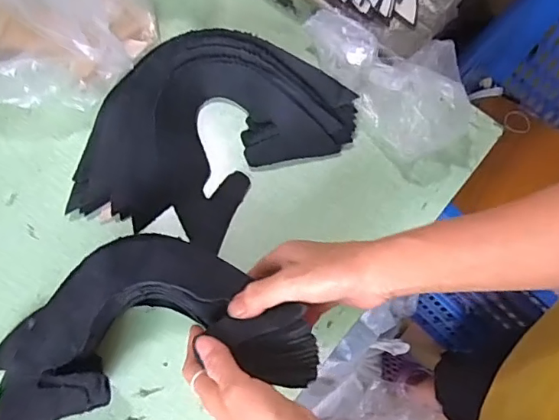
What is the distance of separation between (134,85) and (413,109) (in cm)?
27.4

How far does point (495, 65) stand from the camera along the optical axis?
3.151ft

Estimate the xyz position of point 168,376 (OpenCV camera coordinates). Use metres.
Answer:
(-0.102, 0.153, 0.455)

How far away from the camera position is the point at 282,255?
40.0 cm

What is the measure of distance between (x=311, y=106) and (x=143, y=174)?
6.84 inches

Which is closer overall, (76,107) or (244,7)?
(76,107)

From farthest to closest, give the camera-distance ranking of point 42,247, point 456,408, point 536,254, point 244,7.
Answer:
point 456,408, point 244,7, point 42,247, point 536,254

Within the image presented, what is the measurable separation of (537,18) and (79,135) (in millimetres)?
707

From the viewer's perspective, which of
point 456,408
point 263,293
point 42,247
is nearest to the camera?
point 263,293

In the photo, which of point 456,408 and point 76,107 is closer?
point 76,107

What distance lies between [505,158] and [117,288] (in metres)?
0.81

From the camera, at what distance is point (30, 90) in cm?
47.7

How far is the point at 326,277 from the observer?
36.1 cm

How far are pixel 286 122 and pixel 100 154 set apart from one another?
7.13 inches

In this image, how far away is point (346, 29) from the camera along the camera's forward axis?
498 mm

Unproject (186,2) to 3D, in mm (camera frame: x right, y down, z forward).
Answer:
(-103, -228, 565)

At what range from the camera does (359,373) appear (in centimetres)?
98.3

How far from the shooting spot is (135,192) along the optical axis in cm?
48.6

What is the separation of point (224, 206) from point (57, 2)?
0.23 m

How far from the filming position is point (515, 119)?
0.98 m

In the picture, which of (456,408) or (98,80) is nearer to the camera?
(98,80)

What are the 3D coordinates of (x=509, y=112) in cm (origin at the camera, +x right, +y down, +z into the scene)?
(43.6, -18.3, 98.1)

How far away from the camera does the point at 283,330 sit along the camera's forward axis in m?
0.37
